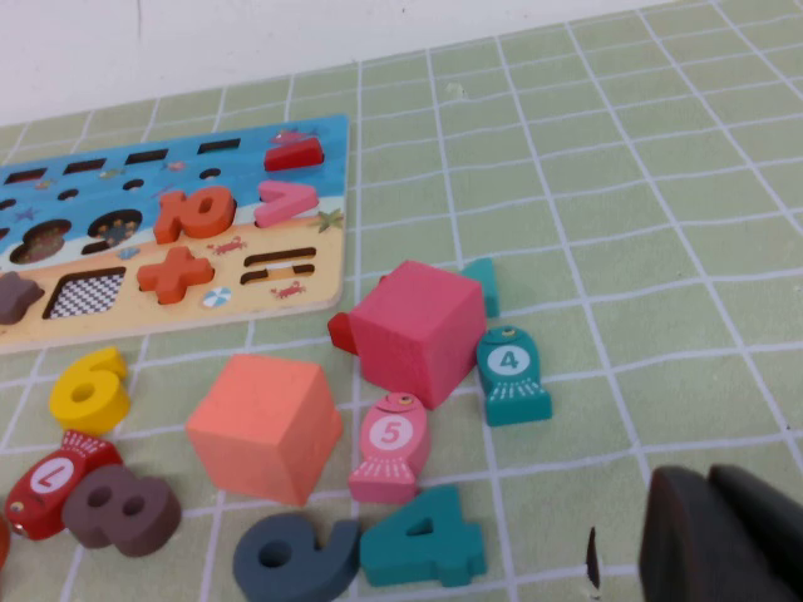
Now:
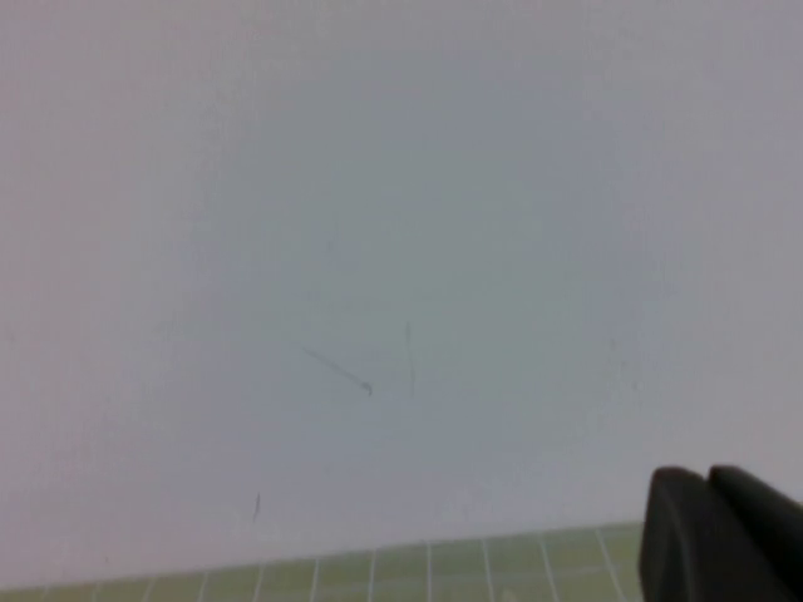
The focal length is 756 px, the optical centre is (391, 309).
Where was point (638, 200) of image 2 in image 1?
out of view
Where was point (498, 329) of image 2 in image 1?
out of view
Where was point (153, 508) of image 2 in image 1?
[8, 24]
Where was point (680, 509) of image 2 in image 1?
on the gripper
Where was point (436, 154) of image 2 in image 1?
out of view
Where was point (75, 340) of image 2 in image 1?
out of view
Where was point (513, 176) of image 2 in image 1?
out of view
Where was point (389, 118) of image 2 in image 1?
out of view
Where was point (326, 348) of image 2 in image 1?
out of view
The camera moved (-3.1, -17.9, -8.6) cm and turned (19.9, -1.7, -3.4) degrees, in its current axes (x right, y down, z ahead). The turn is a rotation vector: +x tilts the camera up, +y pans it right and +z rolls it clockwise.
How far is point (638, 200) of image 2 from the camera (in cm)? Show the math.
Same point in image 1: out of view, so can't triangulate
Depth ≈ 51.7 cm
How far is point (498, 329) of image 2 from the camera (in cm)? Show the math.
Same point in image 1: out of view, so can't triangulate
Depth ≈ 55.2 cm
